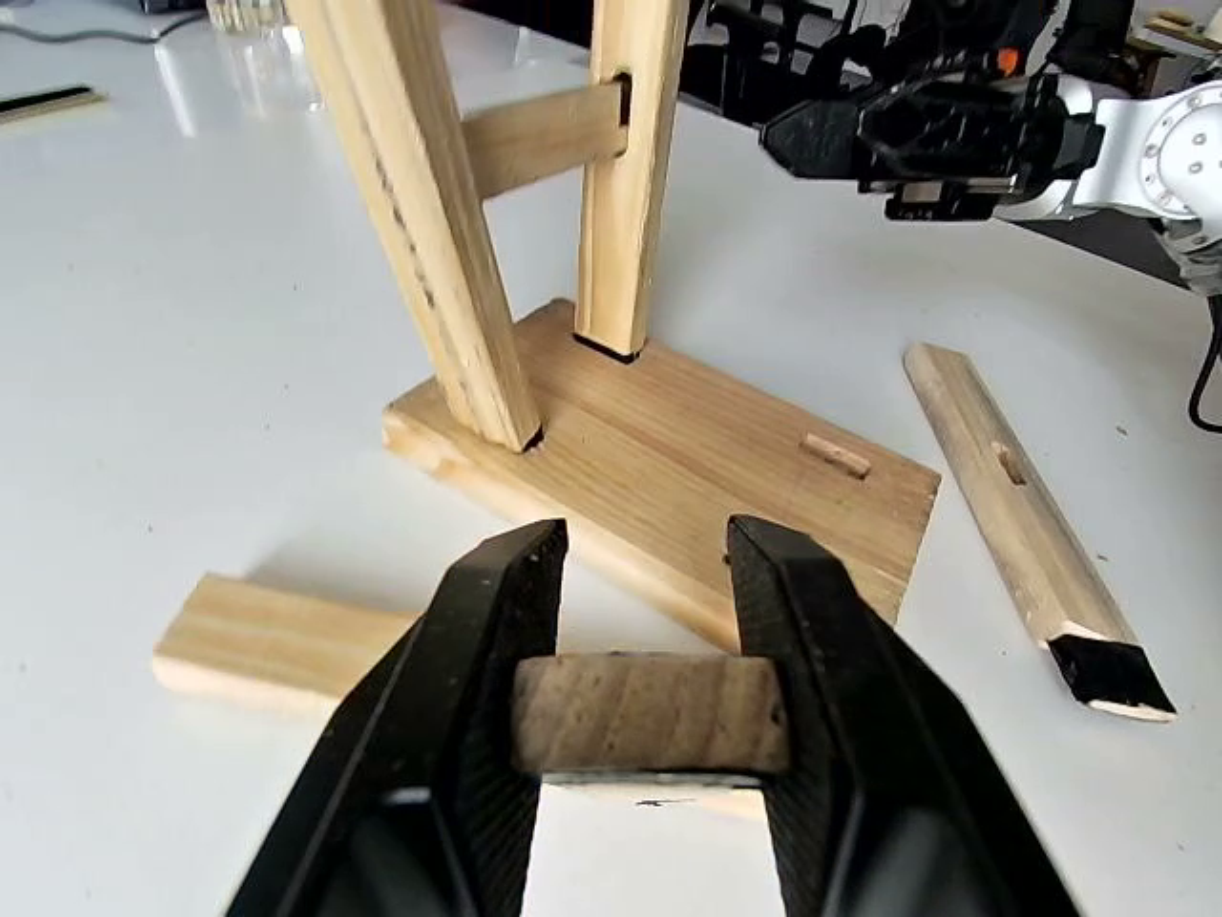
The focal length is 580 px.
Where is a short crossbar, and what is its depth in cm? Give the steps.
Pixel: (650, 713)
Endpoints: (512, 716), (785, 719)
Size in the image = sqrt((785 - 512)^2 + (719 - 716)^2) = 273 px
Physical size ≈ 3.1 cm
Depth = focal length * physical size / size in the image = 580 * 3.1 / 273 = 6.6 cm
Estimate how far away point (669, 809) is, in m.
0.187
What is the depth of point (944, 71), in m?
0.213
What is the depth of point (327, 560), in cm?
23.1
